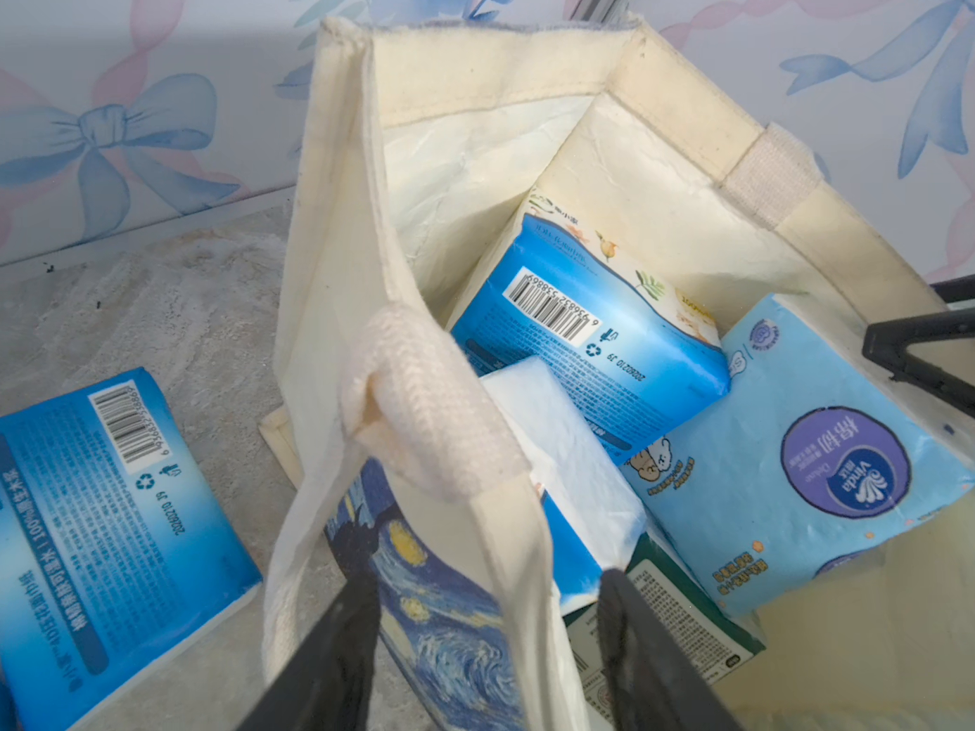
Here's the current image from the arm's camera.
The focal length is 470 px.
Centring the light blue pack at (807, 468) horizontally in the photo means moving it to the left.
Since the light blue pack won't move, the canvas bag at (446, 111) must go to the right in the image to meet it.
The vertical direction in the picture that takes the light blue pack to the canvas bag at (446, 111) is up.
